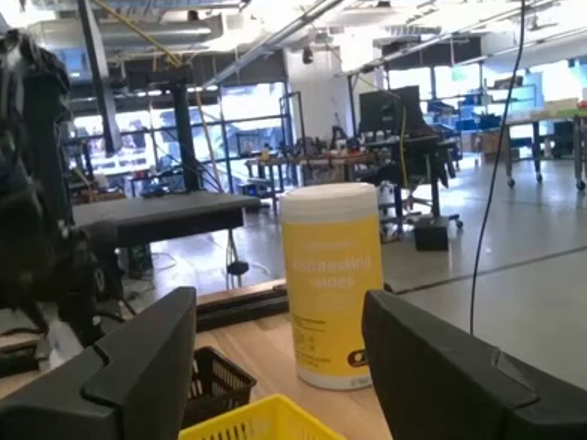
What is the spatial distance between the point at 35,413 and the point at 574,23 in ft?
21.16

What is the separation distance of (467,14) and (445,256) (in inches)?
118.13

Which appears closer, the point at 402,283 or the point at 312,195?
the point at 312,195

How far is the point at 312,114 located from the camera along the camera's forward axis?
17.204ft

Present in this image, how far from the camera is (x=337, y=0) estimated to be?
4.58 meters

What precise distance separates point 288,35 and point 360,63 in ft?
2.78

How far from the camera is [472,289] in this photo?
3.29m

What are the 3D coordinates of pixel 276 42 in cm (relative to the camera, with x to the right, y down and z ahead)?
(-19.1, -184.9, 508.8)

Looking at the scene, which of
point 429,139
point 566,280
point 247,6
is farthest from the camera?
point 247,6

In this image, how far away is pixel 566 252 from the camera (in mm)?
3895

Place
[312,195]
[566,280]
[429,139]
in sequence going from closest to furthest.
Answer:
[312,195], [566,280], [429,139]

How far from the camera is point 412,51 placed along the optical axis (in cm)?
536.0

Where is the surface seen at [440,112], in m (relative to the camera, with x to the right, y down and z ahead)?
(1.537, -1.127, 5.309)

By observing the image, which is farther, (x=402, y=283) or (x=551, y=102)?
(x=551, y=102)

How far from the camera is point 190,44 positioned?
5.04 meters

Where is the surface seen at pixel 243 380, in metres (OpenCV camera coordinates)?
(-0.049, 0.154, 0.461)

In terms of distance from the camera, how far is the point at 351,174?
15.001 feet

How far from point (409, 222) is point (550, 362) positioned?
7.452 ft

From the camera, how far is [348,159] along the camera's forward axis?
14.033 feet

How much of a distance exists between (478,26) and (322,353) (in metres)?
5.66

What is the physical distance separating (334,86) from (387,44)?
0.75 meters

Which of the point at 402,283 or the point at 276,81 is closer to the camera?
the point at 402,283

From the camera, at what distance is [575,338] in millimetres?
2509
